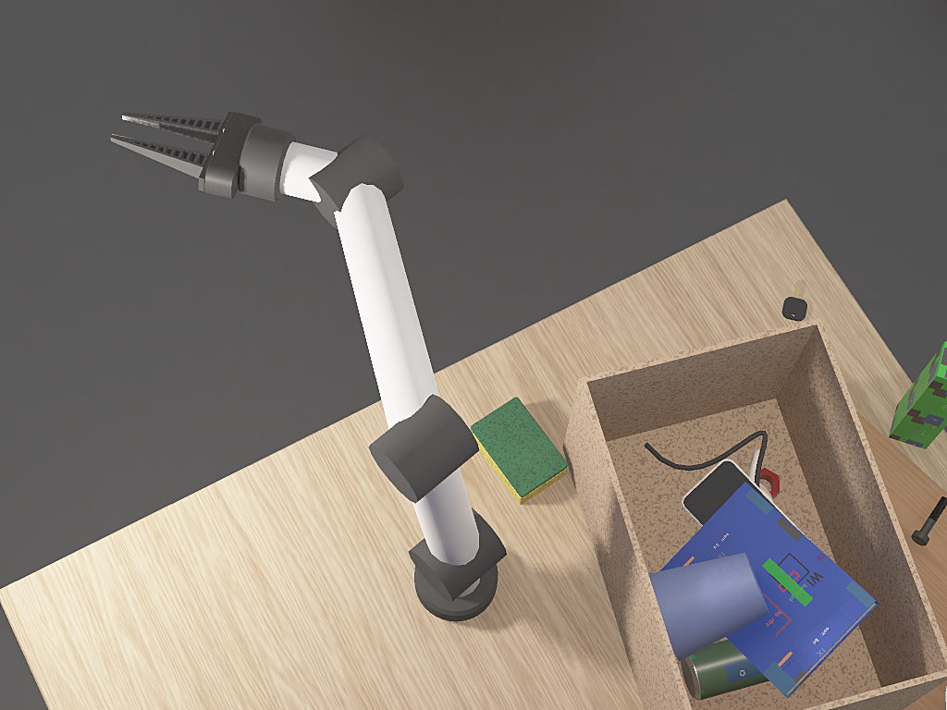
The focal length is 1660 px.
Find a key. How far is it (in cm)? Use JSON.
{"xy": [794, 305], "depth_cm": 195.4}
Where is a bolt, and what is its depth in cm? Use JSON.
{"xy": [929, 523], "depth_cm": 184.6}
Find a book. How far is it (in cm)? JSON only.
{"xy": [786, 585], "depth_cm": 166.2}
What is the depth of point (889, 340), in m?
2.886
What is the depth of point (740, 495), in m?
1.723
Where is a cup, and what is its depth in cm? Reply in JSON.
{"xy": [707, 601], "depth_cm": 161.3}
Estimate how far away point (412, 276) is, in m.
2.909
